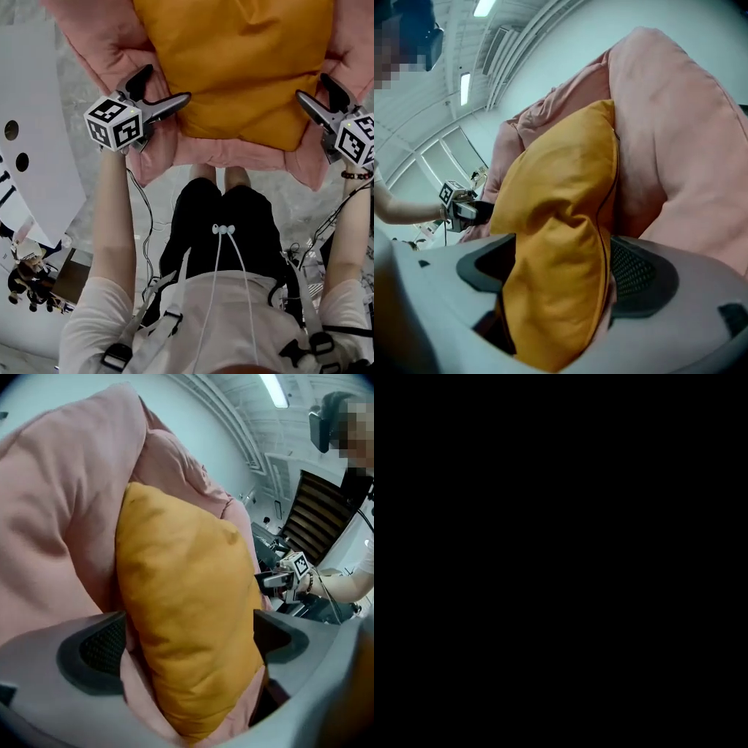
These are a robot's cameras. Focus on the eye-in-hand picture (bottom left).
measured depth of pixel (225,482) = 7.2ft.
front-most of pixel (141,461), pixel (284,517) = Pixel (141,461).
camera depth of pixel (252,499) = 9.6ft.
